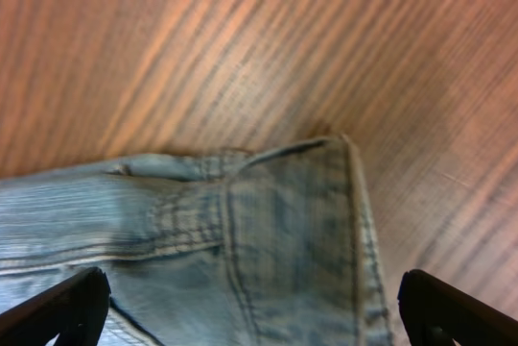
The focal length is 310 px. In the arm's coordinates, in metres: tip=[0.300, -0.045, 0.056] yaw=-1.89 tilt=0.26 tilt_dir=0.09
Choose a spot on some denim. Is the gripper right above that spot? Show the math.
Denim: pixel (227, 235)
Where the gripper would land: (265, 222)
Offset right in the image ≈ -0.019 m
Offset up in the image ≈ -0.006 m
Image right, in the arm's axes = (cos(yaw), sin(yaw)) = (cos(-1.89), sin(-1.89)) = (-0.314, -0.949)
Image up, in the arm's axes = (-sin(yaw), cos(yaw)) = (0.949, -0.314)
Move = offset right * image right + offset up * image up = -0.019 * (-0.314, -0.949) + (-0.006) * (0.949, -0.314) = (0.000, 0.020) m
Goal = tip + move = (0.300, -0.045) + (0.000, 0.020) = (0.300, -0.025) m
Length of the move = sqrt(0.000^2 + 0.020^2) = 0.02000 m
Lined up (within 0.02 m)? 0.02000 >= 0.02, so no
